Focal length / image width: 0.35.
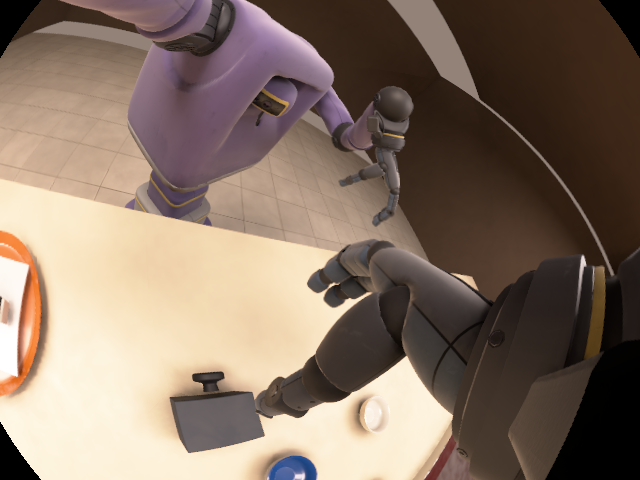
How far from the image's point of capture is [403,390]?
545 millimetres

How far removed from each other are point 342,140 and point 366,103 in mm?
6455

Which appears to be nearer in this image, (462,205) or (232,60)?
(232,60)

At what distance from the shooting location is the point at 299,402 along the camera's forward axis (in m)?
0.077

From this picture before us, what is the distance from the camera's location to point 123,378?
18.1 cm

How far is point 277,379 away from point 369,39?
6488mm

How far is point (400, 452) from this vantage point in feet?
1.263

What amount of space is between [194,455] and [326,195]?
300.0 cm

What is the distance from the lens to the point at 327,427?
0.341 m

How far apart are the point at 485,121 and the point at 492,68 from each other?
206.5 cm

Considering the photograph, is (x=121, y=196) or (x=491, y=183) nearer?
(x=121, y=196)

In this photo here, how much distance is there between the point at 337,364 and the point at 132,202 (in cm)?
103.6

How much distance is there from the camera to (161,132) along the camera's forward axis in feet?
1.156

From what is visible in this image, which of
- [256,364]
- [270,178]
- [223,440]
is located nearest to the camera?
[223,440]

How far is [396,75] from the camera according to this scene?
4.906 metres

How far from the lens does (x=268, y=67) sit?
0.919 ft

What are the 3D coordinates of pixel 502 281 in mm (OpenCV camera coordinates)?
(3829, 871, 3491)

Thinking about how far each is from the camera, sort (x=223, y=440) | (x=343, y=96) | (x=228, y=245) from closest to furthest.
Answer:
1. (x=223, y=440)
2. (x=228, y=245)
3. (x=343, y=96)

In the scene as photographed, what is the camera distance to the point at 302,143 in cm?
356.9

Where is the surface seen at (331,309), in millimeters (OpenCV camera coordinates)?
(30, 180, 555)

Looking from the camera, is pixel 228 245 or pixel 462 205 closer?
pixel 228 245

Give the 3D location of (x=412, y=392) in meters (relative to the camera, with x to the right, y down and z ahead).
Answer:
(0.304, 0.501, 0.565)

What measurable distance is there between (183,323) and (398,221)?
492.9 cm
